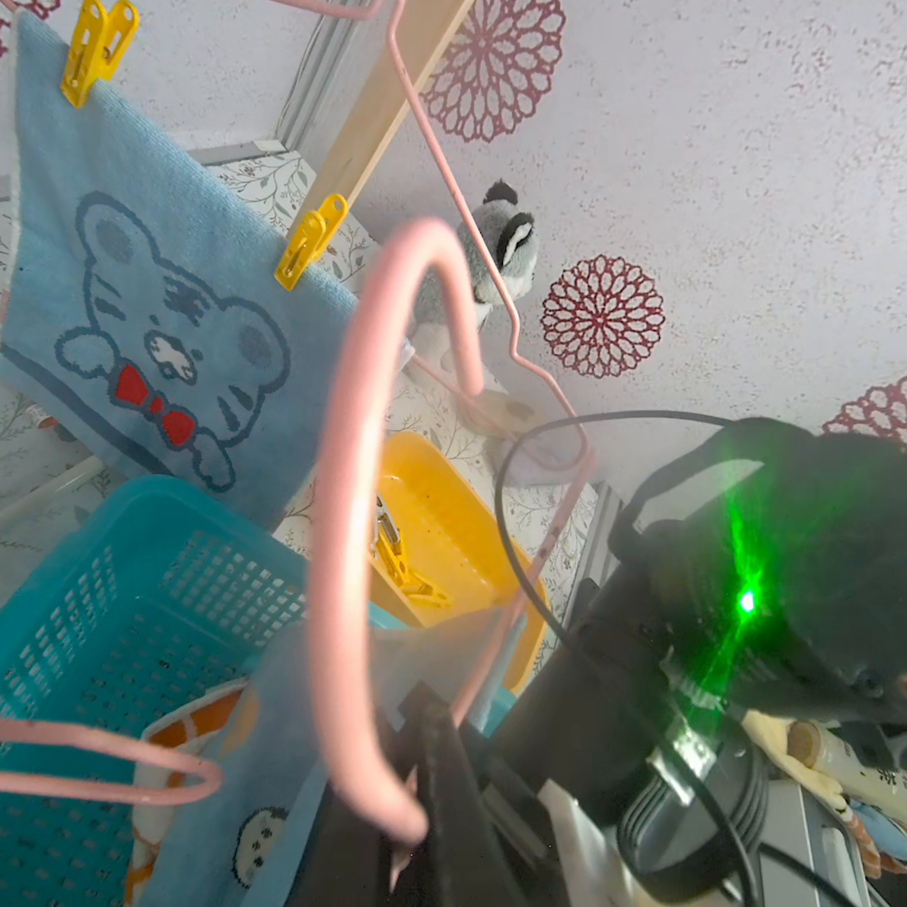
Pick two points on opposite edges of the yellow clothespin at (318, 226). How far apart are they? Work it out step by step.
Real size ≈ 5.5 cm
Endpoints: (279, 282), (341, 196)
Size in the image = √((341 - 279)² + (282 - 196)²) = 106 px
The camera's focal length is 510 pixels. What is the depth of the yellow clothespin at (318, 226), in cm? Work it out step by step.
Depth = focal length × real size / size in the image = 510 × 5.5 / 106 = 26.5 cm
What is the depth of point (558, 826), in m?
0.134
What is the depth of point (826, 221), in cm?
58.0
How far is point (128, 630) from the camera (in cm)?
36.2
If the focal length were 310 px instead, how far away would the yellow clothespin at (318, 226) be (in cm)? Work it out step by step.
Depth = focal length × real size / size in the image = 310 × 5.5 / 106 = 16.1 cm
